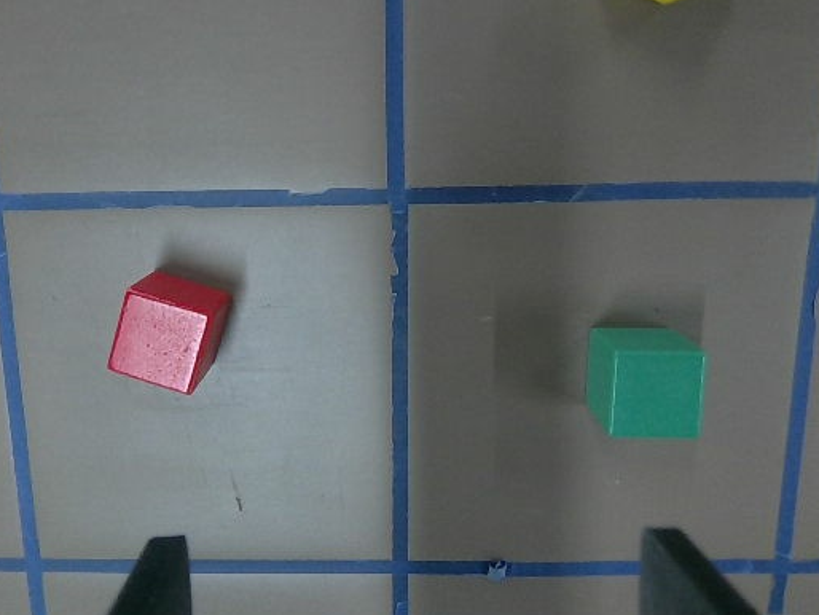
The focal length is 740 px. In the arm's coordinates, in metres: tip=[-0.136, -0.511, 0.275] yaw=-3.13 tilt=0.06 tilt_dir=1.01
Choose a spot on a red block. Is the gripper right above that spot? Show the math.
Red block: at (172, 321)
Going straight down, the gripper lands at: (391, 302)
Offset right in the image ≈ -0.117 m
Offset up in the image ≈ 0.000 m
Image right, in the arm's axes = (cos(yaw), sin(yaw)) = (cos(-3.13), sin(-3.13)) = (-1.000, -0.012)
Image up, in the arm's axes = (-sin(yaw), cos(yaw)) = (0.012, -1.000)
Move = offset right × image right + offset up × image up = -0.117 × (-1.000, -0.012) + 0.000 × (0.012, -1.000) = (0.117, 0.001) m
Target = tip + move = (-0.136, -0.511) + (0.117, 0.001) = (-0.019, -0.510) m
Length of the move = √(0.117² + 0.001²) = 0.117 m
Lined up (within 0.02 m)? 0.117 ≥ 0.02, so no
